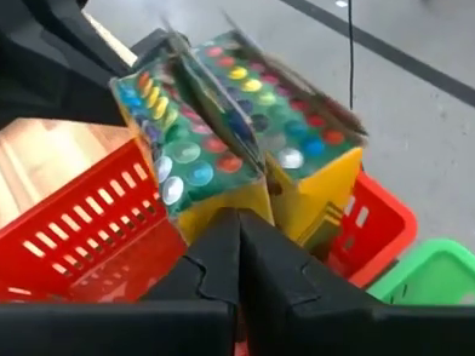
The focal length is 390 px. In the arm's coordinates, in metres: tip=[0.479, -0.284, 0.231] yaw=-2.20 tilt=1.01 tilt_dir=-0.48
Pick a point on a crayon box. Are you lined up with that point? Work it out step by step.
Crayon box: at (232, 131)
Going straight down, the gripper lands at: (241, 222)
Gap right in the image ≈ 0.000 m
Gap up in the image ≈ 0.024 m
Image right, in the arm's axes = (cos(yaw), sin(yaw)) = (cos(-2.20), sin(-2.20)) = (-0.589, -0.808)
Image up, in the arm's axes = (-sin(yaw), cos(yaw)) = (0.808, -0.589)
Move = gap right × image right + gap up × image up = 0.000 × (-0.589, -0.808) + 0.024 × (0.808, -0.589) = (0.019, -0.014) m
Goal = tip + move = (0.479, -0.284) + (0.019, -0.014) = (0.498, -0.298) m
Distance to move = √(0.019² + (-0.014)²) = 0.024 m
Lined up (within 0.02 m)? 0.024 ≥ 0.02, so no
